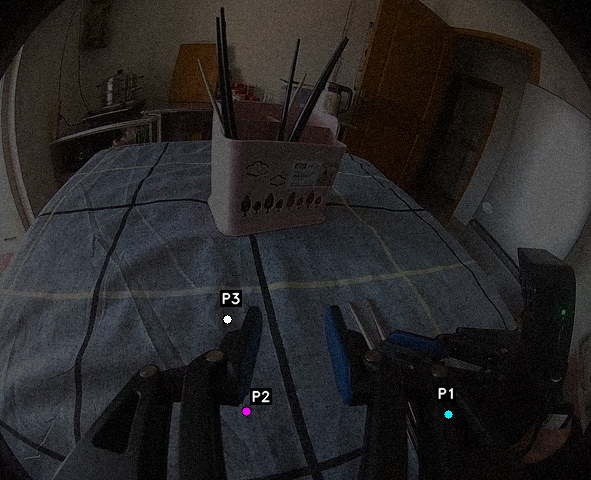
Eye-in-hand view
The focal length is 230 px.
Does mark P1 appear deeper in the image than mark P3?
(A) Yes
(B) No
B
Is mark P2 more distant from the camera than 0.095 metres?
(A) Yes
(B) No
A
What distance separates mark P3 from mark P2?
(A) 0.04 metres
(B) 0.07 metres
B
